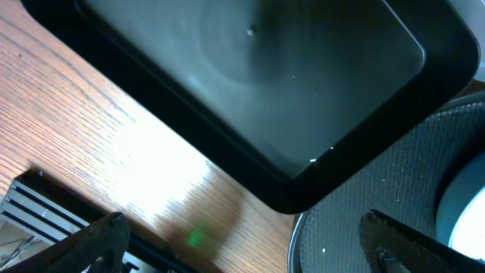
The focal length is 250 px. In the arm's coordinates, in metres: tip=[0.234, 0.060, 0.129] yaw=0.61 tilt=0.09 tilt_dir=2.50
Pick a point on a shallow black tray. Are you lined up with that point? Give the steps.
Shallow black tray: at (411, 32)
Going straight down, the gripper lands at: (248, 118)
Error right in the picture ~ 0.128 m
Error up in the picture ~ 0.074 m
Picture right, in the arm's axes = (cos(yaw), sin(yaw)) = (cos(0.61), sin(0.61)) = (0.820, 0.573)
Picture up, in the arm's axes = (-sin(yaw), cos(yaw)) = (-0.573, 0.820)
Move = error right * picture right + error up * picture up = 0.128 * (0.820, 0.573) + 0.074 * (-0.573, 0.820) = (0.063, 0.134) m
Goal = tip + move = (0.234, 0.060) + (0.063, 0.134) = (0.297, 0.194) m
Distance to move = sqrt(0.063**2 + 0.134**2) = 0.148 m
Lined up (within 0.02 m)? 0.148 >= 0.02, so no
